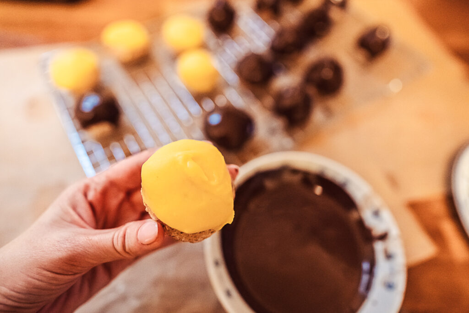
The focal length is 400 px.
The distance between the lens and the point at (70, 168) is 13in.
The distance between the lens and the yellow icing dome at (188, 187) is 8in.
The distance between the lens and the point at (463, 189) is 12in.
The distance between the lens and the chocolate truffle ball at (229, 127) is 13in.
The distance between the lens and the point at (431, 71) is 16in.
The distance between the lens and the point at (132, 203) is 11in.
